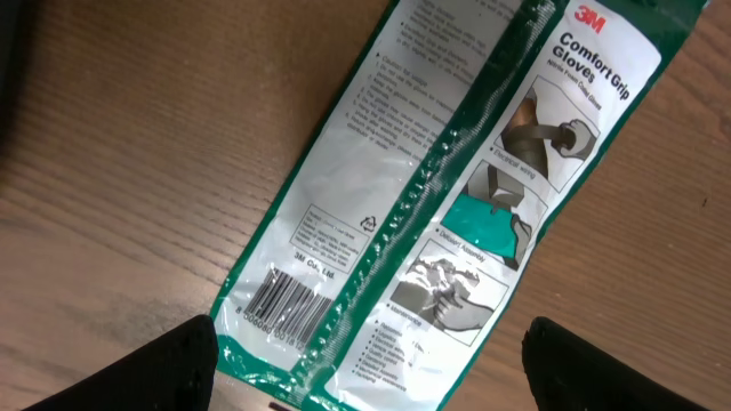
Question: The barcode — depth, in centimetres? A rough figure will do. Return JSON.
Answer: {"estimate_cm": 19}

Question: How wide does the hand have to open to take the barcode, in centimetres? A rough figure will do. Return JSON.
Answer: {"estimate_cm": 3}

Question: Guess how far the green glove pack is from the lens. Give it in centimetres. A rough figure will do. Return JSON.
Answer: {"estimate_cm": 18}

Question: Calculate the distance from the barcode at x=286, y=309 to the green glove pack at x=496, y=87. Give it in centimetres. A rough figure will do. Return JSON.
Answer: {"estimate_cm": 15}

